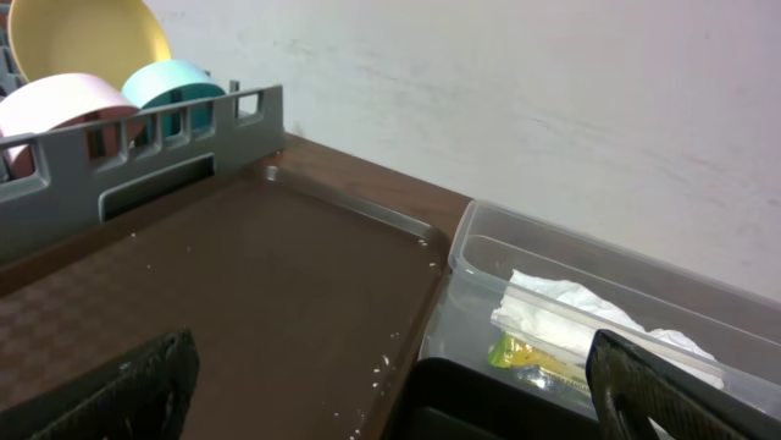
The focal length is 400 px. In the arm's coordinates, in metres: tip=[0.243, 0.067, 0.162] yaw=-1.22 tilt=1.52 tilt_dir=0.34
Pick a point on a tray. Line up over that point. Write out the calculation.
Tray: pixel (286, 268)
Going straight down, the gripper lands: below the image
Error right in the image ~ -0.072 m
Error up in the image ~ 0.243 m
Image right, in the arm's axes = (cos(yaw), sin(yaw)) = (cos(-1.22), sin(-1.22)) = (0.344, -0.939)
Image up, in the arm's axes = (-sin(yaw), cos(yaw)) = (0.939, 0.344)
Move = error right * image right + error up * image up = -0.072 * (0.344, -0.939) + 0.243 * (0.939, 0.344) = (0.203, 0.151) m
Goal = tip + move = (0.243, 0.067) + (0.203, 0.151) = (0.446, 0.218) m
Distance to move = sqrt(0.203**2 + 0.151**2) = 0.253 m
Lined up to begin with (within 0.02 m)? 0.253 >= 0.02, so no
